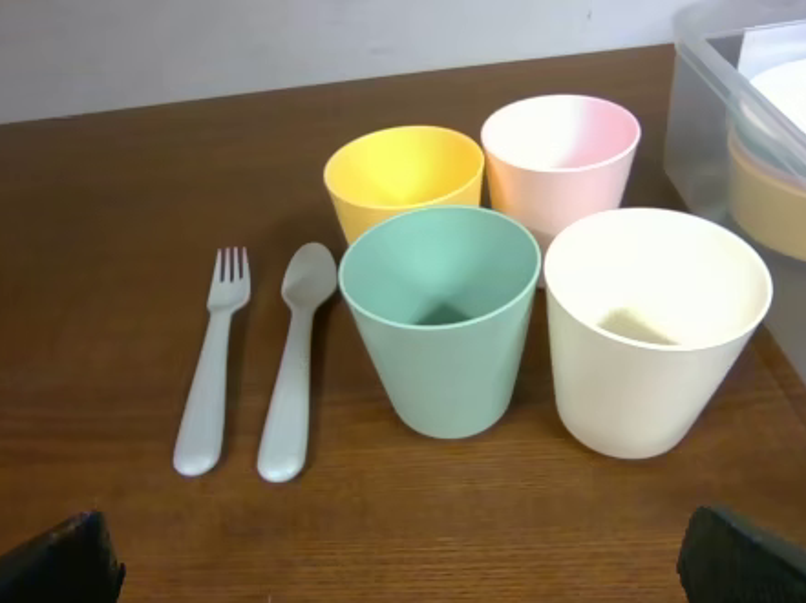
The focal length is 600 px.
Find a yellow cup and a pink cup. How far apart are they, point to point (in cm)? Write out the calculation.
Yellow cup: at (410, 167), depth ≈ 32.0 cm
Pink cup: at (560, 139), depth ≈ 32.3 cm
Difference across the image ≈ 8.3 cm
Depth difference = 32.3 - 32.0 = 0.3 cm
Straight-line distance = √(difference across the image² + depth difference²) = √(8.3² + 0.3²) = 8.3 cm
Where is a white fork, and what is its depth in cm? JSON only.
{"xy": [203, 423], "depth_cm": 29.0}
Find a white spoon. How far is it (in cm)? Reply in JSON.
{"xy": [307, 284], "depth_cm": 35.3}
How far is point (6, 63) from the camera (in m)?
0.57
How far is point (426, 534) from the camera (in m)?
0.24
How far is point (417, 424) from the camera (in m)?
0.27
